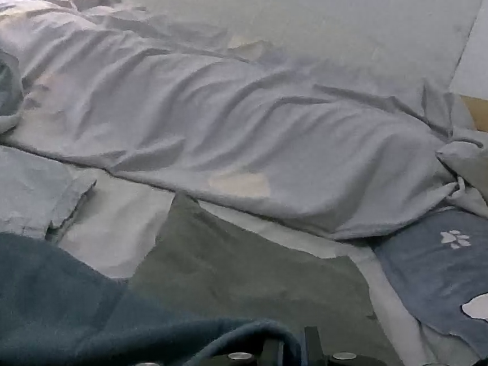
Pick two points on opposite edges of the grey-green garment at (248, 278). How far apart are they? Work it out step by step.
Physical span: about 21.7 cm
Edges: (156, 243), (381, 329)
Apparent span = sqrt((381 - 156)^2 + (329 - 243)^2) = 241 px
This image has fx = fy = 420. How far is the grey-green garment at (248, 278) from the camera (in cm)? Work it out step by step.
Distance from the camera = focal length * physical span / apparent span = 420 * 21.7 / 241 = 37.8 cm
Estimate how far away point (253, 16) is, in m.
1.20
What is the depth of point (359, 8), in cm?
122.9
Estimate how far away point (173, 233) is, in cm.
37.8
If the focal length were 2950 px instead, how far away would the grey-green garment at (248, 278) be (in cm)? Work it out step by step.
Distance from the camera = focal length * physical span / apparent span = 2950 * 21.7 / 241 = 265.6 cm
